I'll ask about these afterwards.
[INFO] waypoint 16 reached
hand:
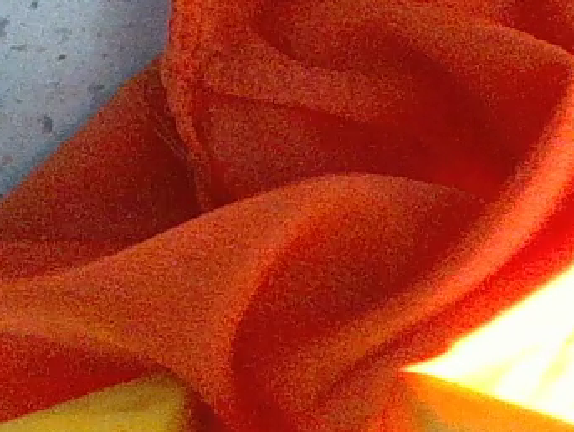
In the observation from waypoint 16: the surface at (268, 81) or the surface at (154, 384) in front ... The surface at (154, 384).
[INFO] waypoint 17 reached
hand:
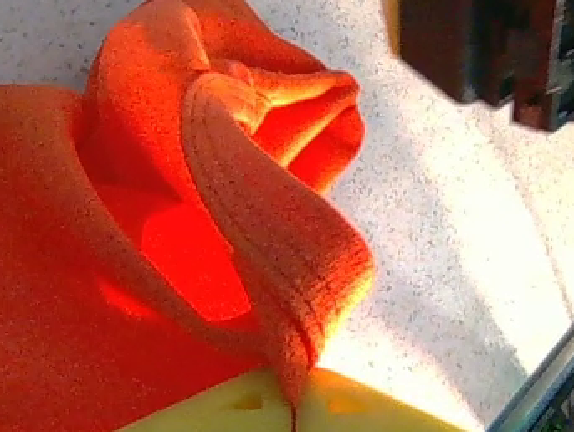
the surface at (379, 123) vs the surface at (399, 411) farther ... The surface at (379, 123).
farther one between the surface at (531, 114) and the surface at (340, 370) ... The surface at (340, 370).
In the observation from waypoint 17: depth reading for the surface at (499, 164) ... 21 inches.
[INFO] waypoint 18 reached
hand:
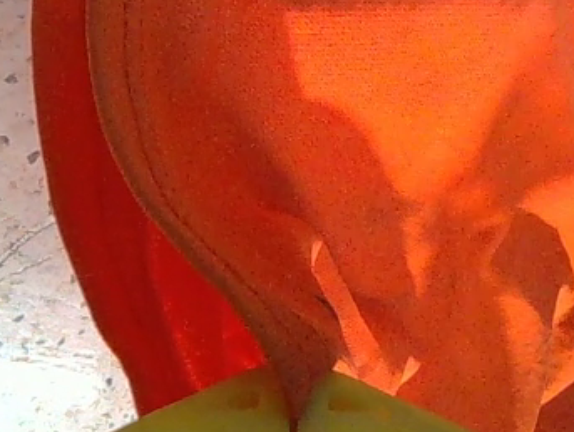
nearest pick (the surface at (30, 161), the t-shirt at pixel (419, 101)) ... The surface at (30, 161).
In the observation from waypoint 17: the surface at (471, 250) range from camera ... 20 inches.
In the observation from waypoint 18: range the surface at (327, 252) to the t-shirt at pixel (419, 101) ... 2 inches.
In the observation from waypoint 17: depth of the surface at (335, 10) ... 17 inches.
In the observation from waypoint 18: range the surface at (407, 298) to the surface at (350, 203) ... 2 inches.
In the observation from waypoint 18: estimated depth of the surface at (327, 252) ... 8 inches.
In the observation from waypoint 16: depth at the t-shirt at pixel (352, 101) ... 5 inches.
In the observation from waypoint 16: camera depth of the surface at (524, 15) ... 5 inches.
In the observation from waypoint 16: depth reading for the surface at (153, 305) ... 4 inches.
